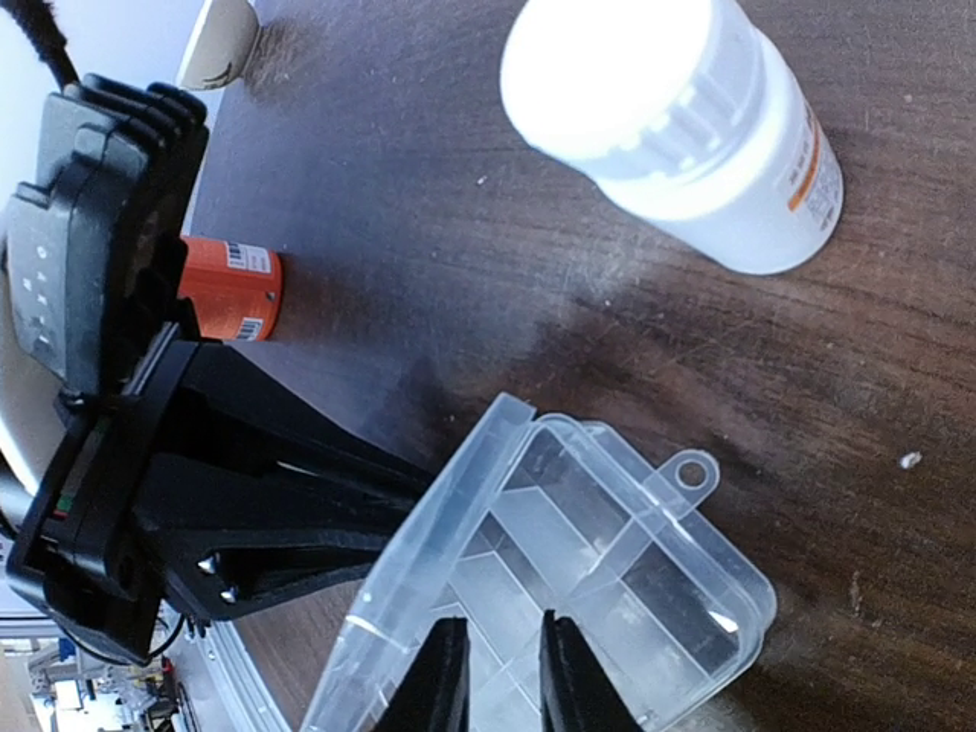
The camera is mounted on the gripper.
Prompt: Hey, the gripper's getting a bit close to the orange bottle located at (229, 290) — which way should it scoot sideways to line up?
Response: Left

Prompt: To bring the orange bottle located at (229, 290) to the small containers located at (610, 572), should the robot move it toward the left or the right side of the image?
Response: Right

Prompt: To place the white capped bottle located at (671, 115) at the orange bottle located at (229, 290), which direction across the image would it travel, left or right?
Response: Left

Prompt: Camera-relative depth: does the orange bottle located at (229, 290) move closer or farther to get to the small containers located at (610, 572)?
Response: Closer

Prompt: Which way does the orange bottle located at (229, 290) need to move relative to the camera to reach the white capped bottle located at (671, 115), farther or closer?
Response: Closer

